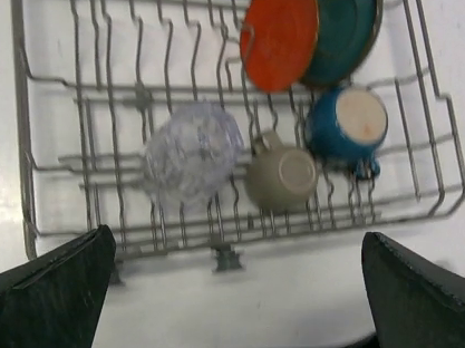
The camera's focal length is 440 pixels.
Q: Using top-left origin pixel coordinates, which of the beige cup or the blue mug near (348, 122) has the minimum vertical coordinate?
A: the blue mug
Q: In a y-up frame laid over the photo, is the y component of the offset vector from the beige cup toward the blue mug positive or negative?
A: positive
